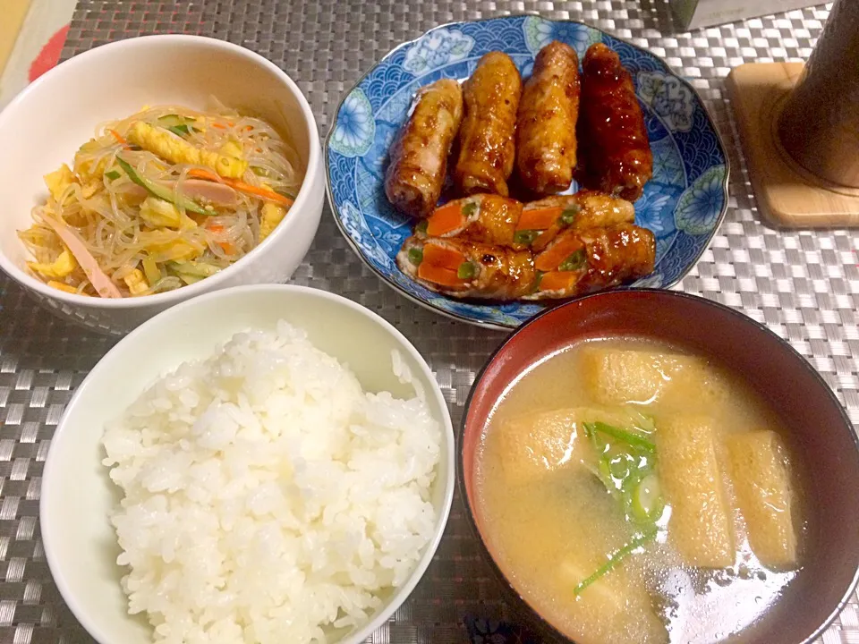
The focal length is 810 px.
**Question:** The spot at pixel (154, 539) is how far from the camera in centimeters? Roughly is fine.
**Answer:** 25cm

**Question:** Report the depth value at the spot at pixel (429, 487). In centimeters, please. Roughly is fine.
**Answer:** 27cm

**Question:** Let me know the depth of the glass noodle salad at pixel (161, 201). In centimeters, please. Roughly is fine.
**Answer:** 33cm

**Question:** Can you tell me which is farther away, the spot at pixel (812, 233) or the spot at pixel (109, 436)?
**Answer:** the spot at pixel (812, 233)

